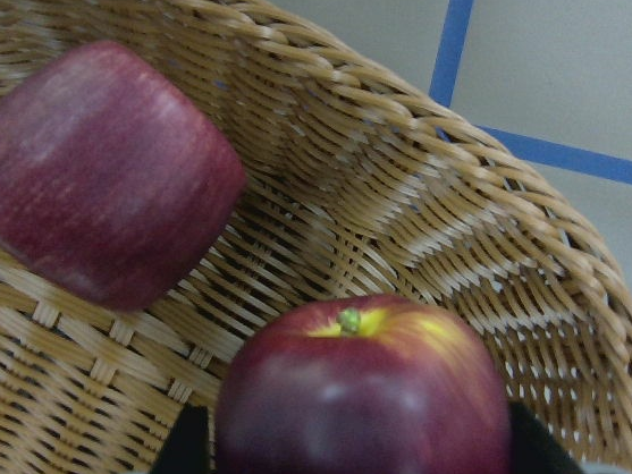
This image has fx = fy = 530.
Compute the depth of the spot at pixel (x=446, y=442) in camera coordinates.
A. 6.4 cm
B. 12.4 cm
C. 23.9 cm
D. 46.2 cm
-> B
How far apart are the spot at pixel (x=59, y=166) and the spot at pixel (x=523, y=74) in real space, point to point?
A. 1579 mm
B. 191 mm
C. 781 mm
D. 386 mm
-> B
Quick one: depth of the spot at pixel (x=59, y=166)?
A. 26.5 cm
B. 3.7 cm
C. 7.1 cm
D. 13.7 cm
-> D
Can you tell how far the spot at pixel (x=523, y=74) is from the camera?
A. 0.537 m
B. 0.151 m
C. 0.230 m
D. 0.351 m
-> C
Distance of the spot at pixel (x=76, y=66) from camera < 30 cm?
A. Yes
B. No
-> A
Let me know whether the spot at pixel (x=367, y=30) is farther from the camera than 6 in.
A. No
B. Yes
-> B
